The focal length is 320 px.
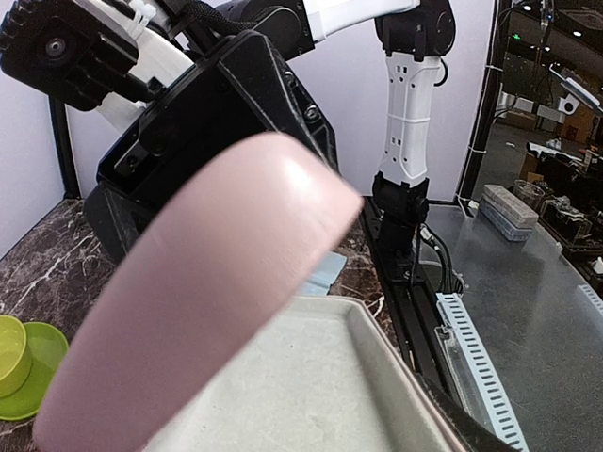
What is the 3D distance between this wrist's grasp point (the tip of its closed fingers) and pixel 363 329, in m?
0.07

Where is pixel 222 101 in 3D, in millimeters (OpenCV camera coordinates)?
(-30, -54, 129)

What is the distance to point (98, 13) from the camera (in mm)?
82

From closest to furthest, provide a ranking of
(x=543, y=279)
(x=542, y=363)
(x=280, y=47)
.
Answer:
(x=280, y=47) → (x=542, y=363) → (x=543, y=279)

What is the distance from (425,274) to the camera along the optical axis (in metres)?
0.51

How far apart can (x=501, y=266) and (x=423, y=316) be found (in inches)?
9.76

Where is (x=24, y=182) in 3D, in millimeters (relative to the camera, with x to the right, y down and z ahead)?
(-596, -100, 541)

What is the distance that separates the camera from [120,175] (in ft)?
0.46

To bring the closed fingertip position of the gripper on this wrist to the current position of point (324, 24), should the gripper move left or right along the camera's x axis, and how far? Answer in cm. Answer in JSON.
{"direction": "right", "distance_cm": 2.3}

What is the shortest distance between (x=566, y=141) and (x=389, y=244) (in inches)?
212.51

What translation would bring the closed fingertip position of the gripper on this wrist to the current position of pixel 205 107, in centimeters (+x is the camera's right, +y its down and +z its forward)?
(-4.0, -10.5, 3.5)

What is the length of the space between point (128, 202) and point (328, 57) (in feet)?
1.97

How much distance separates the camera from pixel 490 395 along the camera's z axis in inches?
12.05

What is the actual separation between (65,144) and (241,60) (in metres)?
0.79

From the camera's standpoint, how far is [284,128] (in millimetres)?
100

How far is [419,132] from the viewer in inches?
16.03

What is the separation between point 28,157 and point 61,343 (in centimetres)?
48.5

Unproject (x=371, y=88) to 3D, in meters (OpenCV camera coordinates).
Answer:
(0.168, -0.298, 0.637)

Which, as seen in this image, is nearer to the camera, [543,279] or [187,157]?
[187,157]

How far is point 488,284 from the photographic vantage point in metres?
0.49

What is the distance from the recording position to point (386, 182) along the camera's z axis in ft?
1.57

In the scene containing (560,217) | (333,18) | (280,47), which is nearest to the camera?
(280,47)

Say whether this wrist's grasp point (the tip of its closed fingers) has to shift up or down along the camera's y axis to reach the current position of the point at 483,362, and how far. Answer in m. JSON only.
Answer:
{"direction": "down", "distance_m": 0.124}

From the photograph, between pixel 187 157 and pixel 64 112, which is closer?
pixel 187 157

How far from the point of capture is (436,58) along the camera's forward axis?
33.9cm

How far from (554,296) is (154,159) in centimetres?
65.8

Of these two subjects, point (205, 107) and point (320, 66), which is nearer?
point (205, 107)
